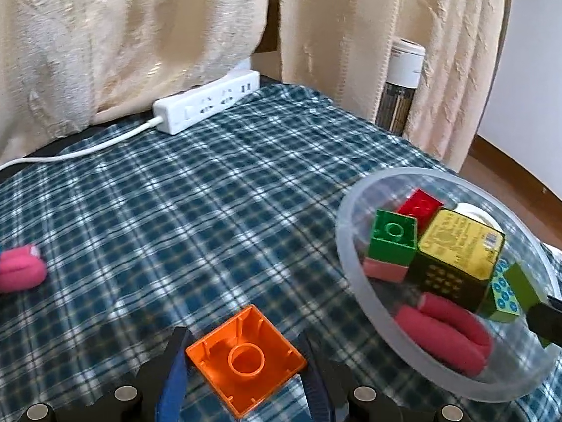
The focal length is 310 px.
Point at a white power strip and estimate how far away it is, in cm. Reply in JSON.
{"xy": [183, 110], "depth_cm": 35.1}
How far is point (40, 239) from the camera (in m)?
0.25
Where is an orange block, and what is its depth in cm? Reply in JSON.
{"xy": [243, 358], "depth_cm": 10.4}
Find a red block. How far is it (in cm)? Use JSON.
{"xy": [422, 207], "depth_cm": 23.5}
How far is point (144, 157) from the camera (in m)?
0.33
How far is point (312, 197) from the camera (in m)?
0.27
